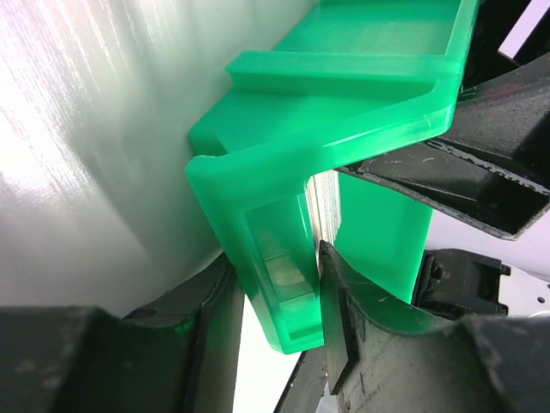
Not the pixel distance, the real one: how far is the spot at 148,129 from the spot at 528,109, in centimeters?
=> 12.5 cm
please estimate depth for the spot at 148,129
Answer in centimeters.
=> 10.0 cm
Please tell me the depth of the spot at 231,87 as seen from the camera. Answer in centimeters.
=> 13.2 cm
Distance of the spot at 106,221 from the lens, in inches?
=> 3.7 in
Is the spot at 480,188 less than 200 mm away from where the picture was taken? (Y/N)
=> Y
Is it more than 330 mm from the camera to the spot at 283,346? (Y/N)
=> N
